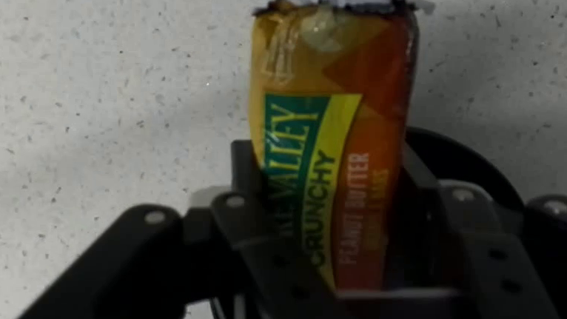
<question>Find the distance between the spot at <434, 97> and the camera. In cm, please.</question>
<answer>25.4 centimetres, roughly.</answer>
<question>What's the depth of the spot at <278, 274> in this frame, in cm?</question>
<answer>9.7 centimetres or so.</answer>
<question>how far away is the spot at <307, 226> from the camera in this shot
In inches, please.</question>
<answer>Somewhere near 5.9 inches.</answer>
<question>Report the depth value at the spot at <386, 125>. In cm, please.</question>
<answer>About 13.9 centimetres from the camera.</answer>
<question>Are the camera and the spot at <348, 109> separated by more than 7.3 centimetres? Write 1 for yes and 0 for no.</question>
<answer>1</answer>
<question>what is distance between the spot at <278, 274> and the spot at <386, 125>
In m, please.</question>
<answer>Roughly 0.057 metres.</answer>
